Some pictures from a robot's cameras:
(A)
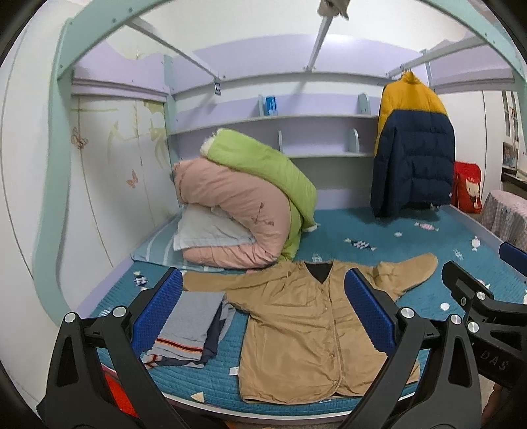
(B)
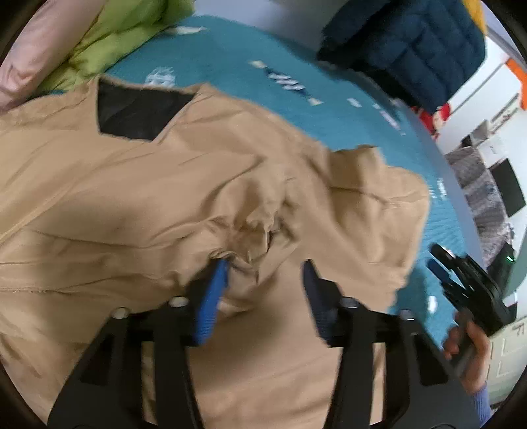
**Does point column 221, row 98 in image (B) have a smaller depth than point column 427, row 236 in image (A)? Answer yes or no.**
Yes

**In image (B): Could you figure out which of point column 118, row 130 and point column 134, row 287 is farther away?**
Point column 118, row 130

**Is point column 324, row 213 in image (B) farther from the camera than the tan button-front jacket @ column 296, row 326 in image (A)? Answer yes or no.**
No

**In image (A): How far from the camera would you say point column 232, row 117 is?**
1110 mm

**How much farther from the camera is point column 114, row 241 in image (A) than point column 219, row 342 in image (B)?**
608 mm

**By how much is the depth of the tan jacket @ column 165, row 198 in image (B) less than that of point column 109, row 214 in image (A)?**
570 mm

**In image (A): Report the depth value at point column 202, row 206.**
823 mm

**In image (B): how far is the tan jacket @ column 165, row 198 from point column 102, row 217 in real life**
45 mm

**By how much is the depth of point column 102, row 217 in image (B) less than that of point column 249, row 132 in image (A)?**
1011 mm

